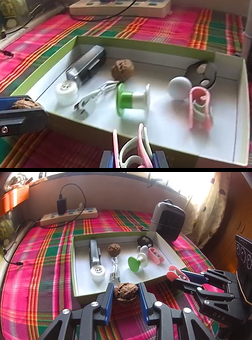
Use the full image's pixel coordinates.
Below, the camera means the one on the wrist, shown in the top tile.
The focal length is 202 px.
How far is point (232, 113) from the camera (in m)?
0.197
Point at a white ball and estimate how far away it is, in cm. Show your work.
Pixel: (179, 87)
Edges: (167, 88), (191, 88)
Size in pixels = 191 - 167 = 24 px
Real size ≈ 2.5 cm
Distance from the camera = focal length × real size / size in pixels = 202 × 2.5 / 24 = 21.0 cm
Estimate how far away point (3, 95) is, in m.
0.263
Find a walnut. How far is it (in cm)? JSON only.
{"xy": [24, 104], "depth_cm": 14.4}
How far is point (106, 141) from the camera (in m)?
0.166
